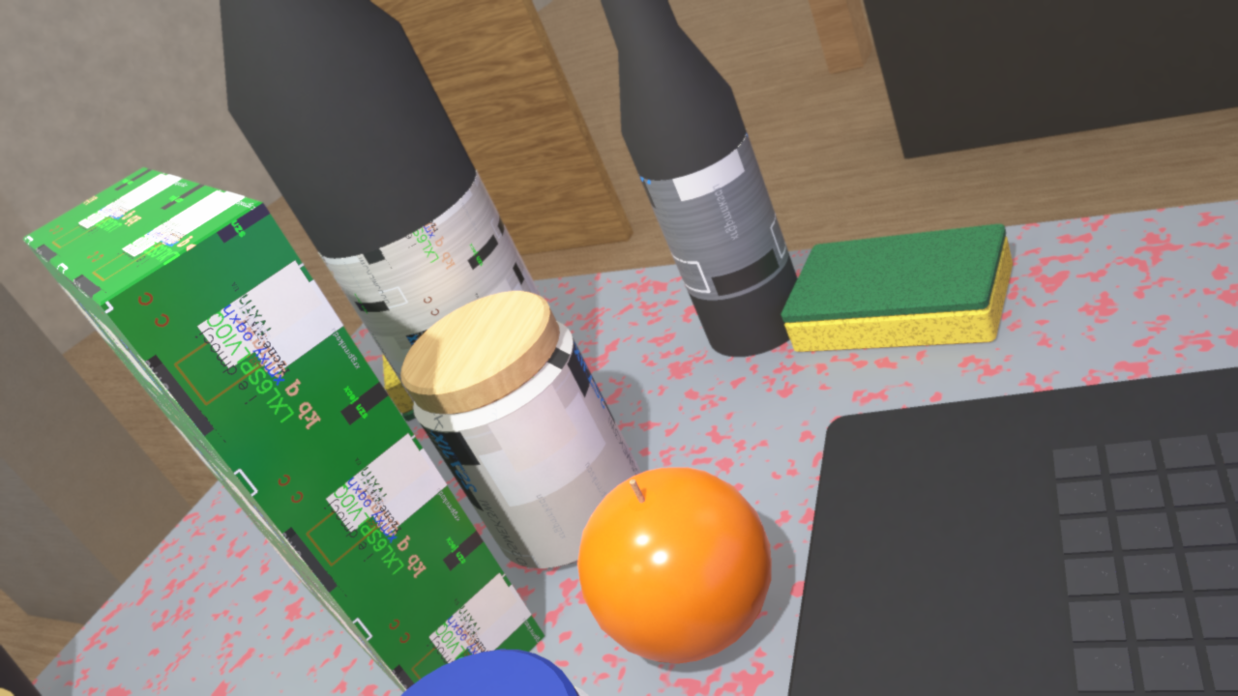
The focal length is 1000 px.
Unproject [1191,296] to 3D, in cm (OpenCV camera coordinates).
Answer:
(26.3, -2.4, 45.9)

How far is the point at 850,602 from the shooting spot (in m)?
0.379

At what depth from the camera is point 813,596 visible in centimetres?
38.8

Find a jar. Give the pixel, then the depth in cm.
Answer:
[518,423], 42.5 cm

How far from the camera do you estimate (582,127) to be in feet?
7.369

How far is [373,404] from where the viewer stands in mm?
367

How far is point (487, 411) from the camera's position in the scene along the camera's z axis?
16.63 inches

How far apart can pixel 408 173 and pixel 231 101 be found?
0.271ft

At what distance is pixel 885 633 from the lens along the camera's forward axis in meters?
0.362

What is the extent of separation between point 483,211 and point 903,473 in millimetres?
232

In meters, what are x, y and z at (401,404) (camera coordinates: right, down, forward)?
(-0.138, 0.036, 0.634)

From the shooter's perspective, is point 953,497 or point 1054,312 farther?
point 1054,312

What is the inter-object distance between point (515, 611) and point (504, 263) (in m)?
0.171

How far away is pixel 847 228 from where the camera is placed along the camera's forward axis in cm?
204.6

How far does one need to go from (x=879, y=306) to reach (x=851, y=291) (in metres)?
0.024

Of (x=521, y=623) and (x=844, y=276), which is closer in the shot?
(x=521, y=623)

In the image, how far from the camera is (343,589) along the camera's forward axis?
1.234 ft

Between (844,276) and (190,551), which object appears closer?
(844,276)
